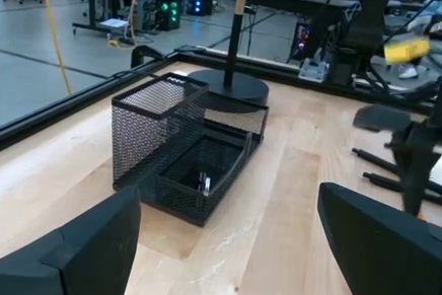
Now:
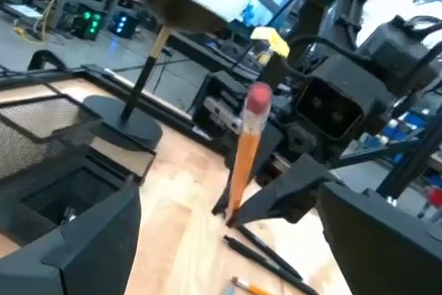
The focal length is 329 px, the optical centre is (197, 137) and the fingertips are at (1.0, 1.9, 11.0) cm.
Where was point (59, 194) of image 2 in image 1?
[191, 162]
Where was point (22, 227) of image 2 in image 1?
[167, 197]
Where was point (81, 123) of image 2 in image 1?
[191, 93]
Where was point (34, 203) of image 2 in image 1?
[173, 173]
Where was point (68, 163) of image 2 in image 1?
[190, 135]
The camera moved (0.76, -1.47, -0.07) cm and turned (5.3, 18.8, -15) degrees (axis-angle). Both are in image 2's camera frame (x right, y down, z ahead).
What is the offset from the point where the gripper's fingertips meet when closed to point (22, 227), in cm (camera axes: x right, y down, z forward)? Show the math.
Match in image 1: (167, 197)
Lens distortion: small
With the camera's turn undone = (167, 197) rotated by (-5.3, -18.8, 15) degrees = (28, 210)
Shift in y = 210 - 227 = -17 px
Pixels from centre = 210 - 137 = 73 px
Depth = (focal length * move down - pixels from centre * move ahead) / shift = (329 * (-1.47) - 73 * (-0.07)) / (-17) = (-483.63 - (-5.11)) / (-17) = -478.52 / (-17) = 28.1 cm
Right of the camera = (x - centre x) * depth / focal length = (22 - 197) * 28.1 / 329 = -14.9 cm
Down from the camera = (y - centre y) * depth / focal length = (227 - 137) * 28.1 / 329 = 7.7 cm
Offset = (right, down, depth) - fingertips = (-14.9, 7.7, 28.1) - (1.0, 1.9, 11.0) = (-15.9, 5.8, 17.1) cm
Is that point where the fingertips would close? no
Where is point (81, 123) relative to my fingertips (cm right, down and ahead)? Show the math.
Match in image 1: (191, 93)
Lens distortion: small
With the camera's turn undone = (191, 93) rotated by (-5.3, -18.8, 15) degrees = (89, 107)
Shift in y = 107 - 123 = -16 px
Pixels from centre = 107 - 137 = -30 px
Depth = (focal length * move down - pixels from centre * move ahead) / shift = (329 * (-1.47) - (-30) * (-0.07)) / (-16) = (-483.63 - 2.1) / (-16) = -485.73 / (-16) = 30.4 cm
Right of the camera = (x - centre x) * depth / focal length = (81 - 197) * 30.4 / 329 = -10.7 cm
Down from the camera = (y - centre y) * depth / focal length = (123 - 137) * 30.4 / 329 = -1.3 cm
Offset = (right, down, depth) - fingertips = (-10.7, -1.3, 30.4) - (1.0, 1.9, 11.0) = (-11.7, -3.2, 19.4) cm
Is that point where the fingertips would close? no
